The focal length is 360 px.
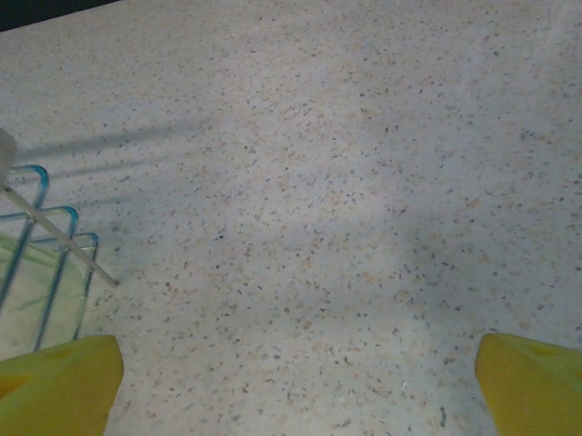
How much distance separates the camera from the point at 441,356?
16.6cm

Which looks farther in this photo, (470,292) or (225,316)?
(225,316)

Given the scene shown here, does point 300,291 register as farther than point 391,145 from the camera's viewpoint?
No

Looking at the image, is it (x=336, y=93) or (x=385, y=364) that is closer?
(x=385, y=364)

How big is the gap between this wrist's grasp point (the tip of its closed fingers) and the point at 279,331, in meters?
0.098

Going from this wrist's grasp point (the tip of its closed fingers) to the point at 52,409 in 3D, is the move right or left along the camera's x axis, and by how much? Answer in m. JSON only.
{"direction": "left", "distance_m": 0.048}

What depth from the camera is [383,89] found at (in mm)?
260

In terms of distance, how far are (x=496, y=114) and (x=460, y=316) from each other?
137mm

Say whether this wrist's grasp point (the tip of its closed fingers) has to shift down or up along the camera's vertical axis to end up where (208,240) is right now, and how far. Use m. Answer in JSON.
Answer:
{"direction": "up", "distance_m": 0.023}

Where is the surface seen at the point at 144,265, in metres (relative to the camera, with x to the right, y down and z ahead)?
(-0.095, 0.028, 0.228)

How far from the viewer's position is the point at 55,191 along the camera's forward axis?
28.2 centimetres

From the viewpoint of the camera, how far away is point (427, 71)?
259mm

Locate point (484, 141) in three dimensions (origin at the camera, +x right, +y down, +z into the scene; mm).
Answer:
(119, -50, 219)

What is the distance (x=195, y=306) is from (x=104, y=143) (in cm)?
17.9

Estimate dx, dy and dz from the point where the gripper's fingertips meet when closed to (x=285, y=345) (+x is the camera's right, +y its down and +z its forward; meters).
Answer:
(-0.005, 0.030, 0.091)

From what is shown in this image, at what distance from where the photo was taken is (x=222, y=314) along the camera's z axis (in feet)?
0.655

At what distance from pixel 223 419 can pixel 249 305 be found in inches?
2.25

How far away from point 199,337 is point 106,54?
1.082 feet

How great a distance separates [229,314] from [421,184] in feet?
0.445

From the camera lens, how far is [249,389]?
0.581ft

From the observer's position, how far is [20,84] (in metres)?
0.378

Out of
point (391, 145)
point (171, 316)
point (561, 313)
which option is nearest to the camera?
point (561, 313)

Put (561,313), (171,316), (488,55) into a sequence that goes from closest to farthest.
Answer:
1. (561,313)
2. (171,316)
3. (488,55)

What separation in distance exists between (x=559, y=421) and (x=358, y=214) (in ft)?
0.501

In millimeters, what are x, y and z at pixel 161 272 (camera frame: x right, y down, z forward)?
(-82, 32, 222)

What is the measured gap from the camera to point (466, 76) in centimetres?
24.8

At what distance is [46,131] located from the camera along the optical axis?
32.5cm
